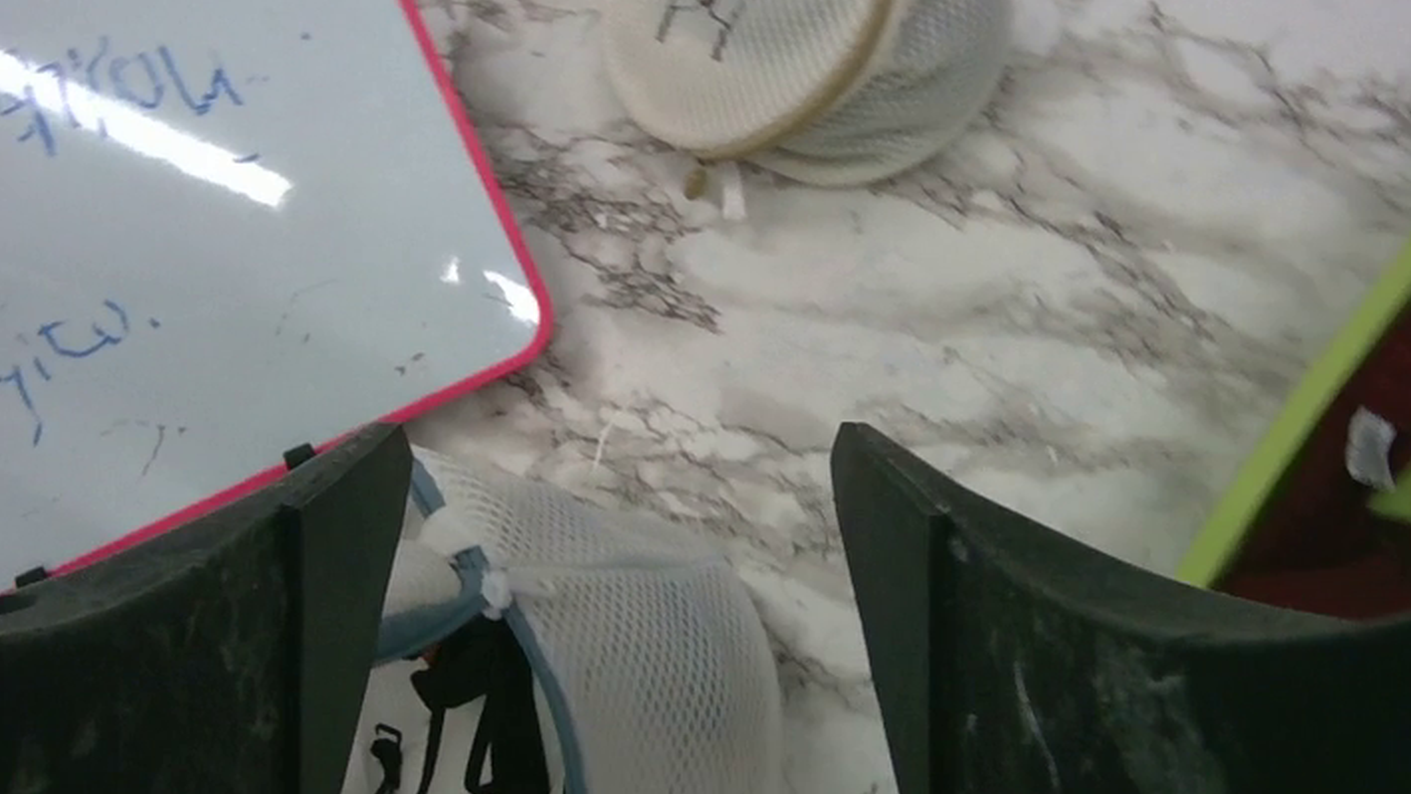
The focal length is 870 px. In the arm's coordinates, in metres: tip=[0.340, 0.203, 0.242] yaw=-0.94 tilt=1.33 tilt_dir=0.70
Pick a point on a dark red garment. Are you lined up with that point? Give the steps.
Dark red garment: pixel (1332, 560)
Where the gripper would land if it went straight down: (785, 611)
Offset right in the picture ≈ 0.186 m
Offset up in the picture ≈ 0.003 m
Picture right, in the arm's axes = (cos(yaw), sin(yaw)) = (cos(-0.94), sin(-0.94)) = (0.590, -0.808)
Picture up, in the arm's axes = (-sin(yaw), cos(yaw)) = (0.808, 0.590)
Move = offset right * picture right + offset up * picture up = 0.186 * (0.590, -0.808) + 0.003 * (0.808, 0.590) = (0.112, -0.149) m
Target = tip + move = (0.340, 0.203) + (0.112, -0.149) = (0.452, 0.054) m
Distance to move = sqrt(0.112^2 + (-0.149)^2) = 0.186 m
Lined up (within 0.02 m)? 0.186 >= 0.02, so no
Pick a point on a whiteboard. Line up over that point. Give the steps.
Whiteboard: pixel (166, 251)
Where the gripper would land if it went straight down: (785, 611)
Offset right in the picture ≈ -0.265 m
Offset up in the picture ≈ 0.161 m
Picture right, in the arm's axes = (cos(yaw), sin(yaw)) = (cos(-0.94), sin(-0.94)) = (0.590, -0.808)
Picture up, in the arm's axes = (-sin(yaw), cos(yaw)) = (0.808, 0.590)
Move = offset right * picture right + offset up * picture up = -0.265 * (0.590, -0.808) + 0.161 * (0.808, 0.590) = (-0.026, 0.309) m
Target = tip + move = (0.340, 0.203) + (-0.026, 0.309) = (0.314, 0.512) m
Distance to move = sqrt((-0.026)^2 + 0.309^2) = 0.310 m
Lined up before moving (within 0.02 m)? 0.310 >= 0.02, so no
